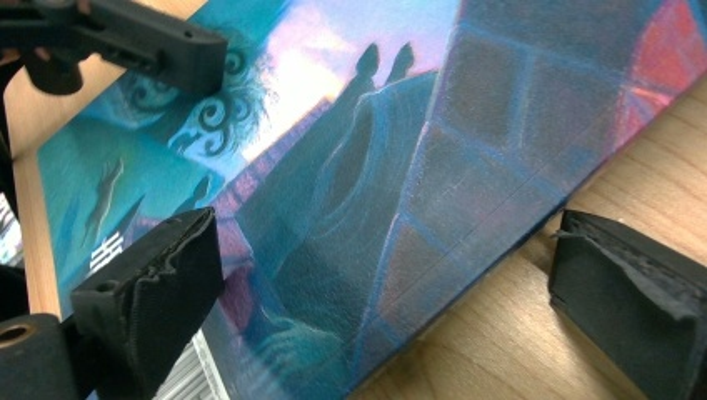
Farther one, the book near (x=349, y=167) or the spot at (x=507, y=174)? the book near (x=349, y=167)
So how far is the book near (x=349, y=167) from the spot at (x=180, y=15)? about 23.7 cm
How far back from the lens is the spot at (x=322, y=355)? about 8.9 cm
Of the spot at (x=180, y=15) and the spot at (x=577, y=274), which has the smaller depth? the spot at (x=577, y=274)
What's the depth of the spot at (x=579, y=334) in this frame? about 9.6 cm
